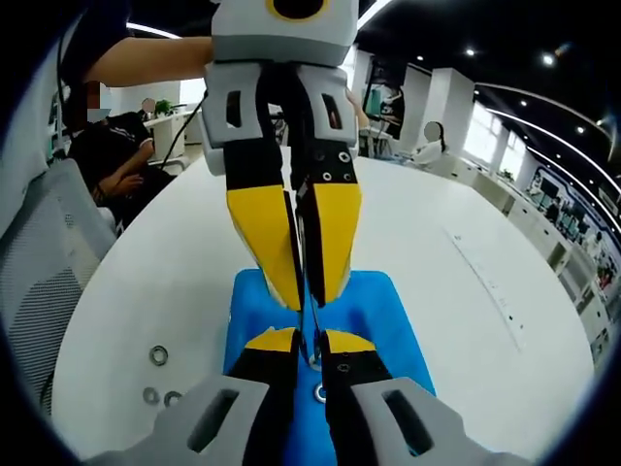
sensor-to-container seen at (378, 321) distance: 15.7 cm
the surface at (323, 294) z-depth: 7.9 cm
depth to the surface at (180, 307): 15.9 cm
depth reading for the surface at (375, 248): 27.9 cm
the surface at (226, 212) vs the surface at (400, 185) farther: the surface at (400, 185)
camera-to-surface at (189, 166) distance: 43.8 cm
the surface at (182, 239) camera depth: 23.2 cm
